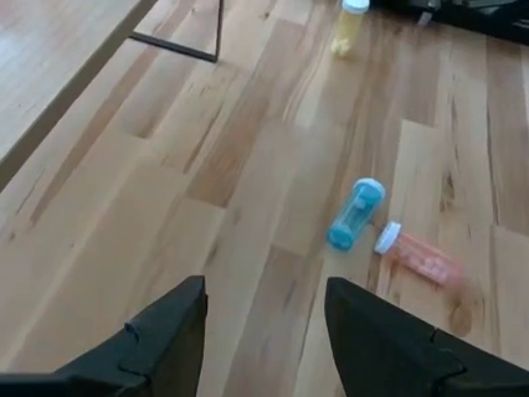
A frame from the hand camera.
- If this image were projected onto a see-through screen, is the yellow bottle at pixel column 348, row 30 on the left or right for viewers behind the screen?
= left
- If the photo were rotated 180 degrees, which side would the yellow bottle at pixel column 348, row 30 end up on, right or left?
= left
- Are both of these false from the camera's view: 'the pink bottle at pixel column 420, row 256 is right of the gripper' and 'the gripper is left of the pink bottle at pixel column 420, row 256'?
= no
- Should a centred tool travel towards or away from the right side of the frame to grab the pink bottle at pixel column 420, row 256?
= towards
